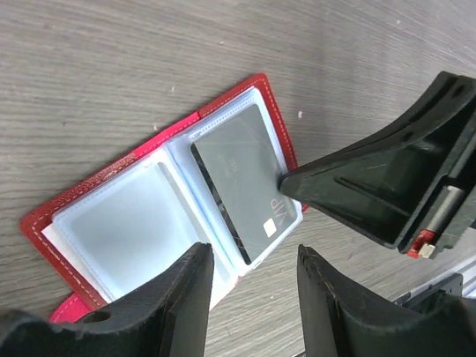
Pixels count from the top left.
- Hey, is the grey credit card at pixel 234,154 within 20 cm of your fingertips right now?
- Yes.
- How far away from the fingertips is the red cover at pixel 36,220?
- Around 9 cm.
